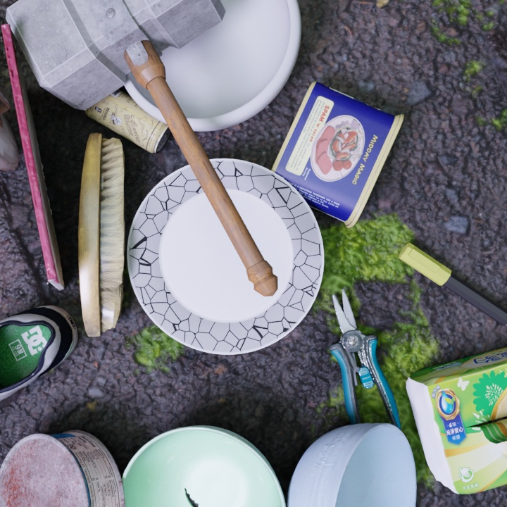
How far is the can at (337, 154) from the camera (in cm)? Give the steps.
Endpoints: (359, 101), (311, 206)
Actual size ≈ 11.2 cm
Apparent size = √((359 - 311)² + (206 - 101)²) = 115 px
Focal length ≈ 650 px
Distance from the camera = focal length × actual size / apparent size = 650 × 11.2 / 115 = 63.3 cm
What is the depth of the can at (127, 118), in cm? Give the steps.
Endpoints: (98, 102), (166, 141)
Actual size ≈ 7.7 cm
Apparent size = √((166 - 98)² + (141 - 102)²) = 78 px
Distance from the camera = focal length × actual size / apparent size = 650 × 7.7 / 78 = 64.2 cm
